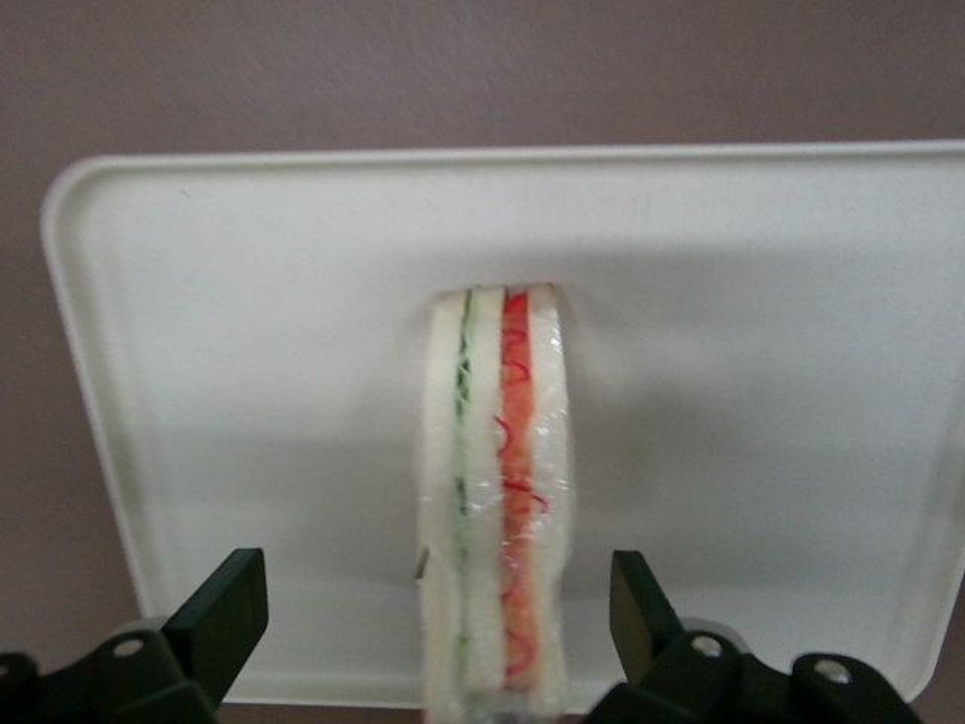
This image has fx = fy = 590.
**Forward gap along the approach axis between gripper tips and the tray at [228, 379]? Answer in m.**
0.097 m

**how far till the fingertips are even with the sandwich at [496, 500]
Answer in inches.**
0.6 in

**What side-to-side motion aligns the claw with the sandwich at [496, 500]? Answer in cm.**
right by 1.5 cm

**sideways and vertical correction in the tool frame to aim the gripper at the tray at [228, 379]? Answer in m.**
left by 0.099 m; up by 0.033 m

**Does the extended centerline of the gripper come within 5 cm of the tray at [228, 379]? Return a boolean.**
false

